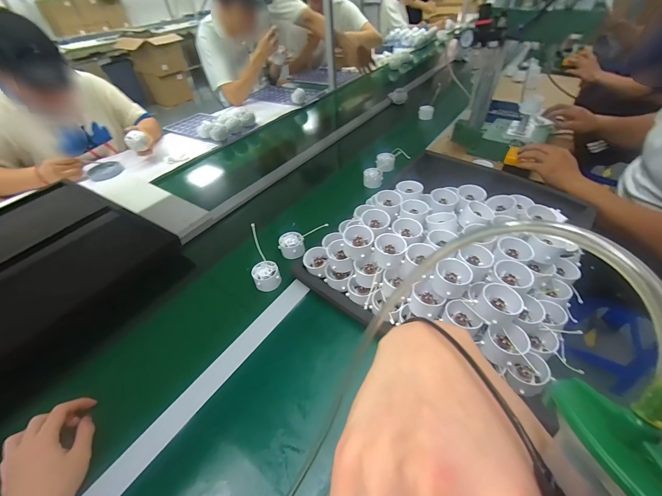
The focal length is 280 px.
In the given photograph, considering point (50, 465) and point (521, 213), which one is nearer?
point (50, 465)

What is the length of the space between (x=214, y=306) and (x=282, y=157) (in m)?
1.000

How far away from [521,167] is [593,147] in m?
1.194

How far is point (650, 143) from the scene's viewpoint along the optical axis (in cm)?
77.9

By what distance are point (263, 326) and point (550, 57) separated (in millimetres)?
942

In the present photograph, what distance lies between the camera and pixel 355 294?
49.2 centimetres

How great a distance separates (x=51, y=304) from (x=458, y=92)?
1283 millimetres

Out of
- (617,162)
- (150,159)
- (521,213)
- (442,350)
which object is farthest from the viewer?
(617,162)

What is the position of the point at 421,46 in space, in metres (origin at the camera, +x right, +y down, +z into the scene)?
(0.679, -1.522, 2.129)

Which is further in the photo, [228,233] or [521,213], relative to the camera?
[228,233]

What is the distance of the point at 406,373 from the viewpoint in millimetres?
138

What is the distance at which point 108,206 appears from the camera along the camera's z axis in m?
0.734

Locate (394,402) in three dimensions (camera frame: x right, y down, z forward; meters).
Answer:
(0.028, 0.069, 0.126)

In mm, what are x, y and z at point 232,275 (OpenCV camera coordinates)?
(-242, 68, 693)

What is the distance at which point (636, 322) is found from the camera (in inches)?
41.32

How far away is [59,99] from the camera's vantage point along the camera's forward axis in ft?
2.946

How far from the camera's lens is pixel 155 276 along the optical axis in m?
0.653

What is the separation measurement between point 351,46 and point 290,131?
24.99 inches

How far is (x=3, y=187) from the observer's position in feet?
2.880

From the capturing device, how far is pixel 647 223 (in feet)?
1.984

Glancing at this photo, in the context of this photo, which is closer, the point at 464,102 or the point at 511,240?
the point at 511,240

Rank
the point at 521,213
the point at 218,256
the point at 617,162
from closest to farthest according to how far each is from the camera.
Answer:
the point at 521,213, the point at 218,256, the point at 617,162

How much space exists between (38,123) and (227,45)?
0.766 metres
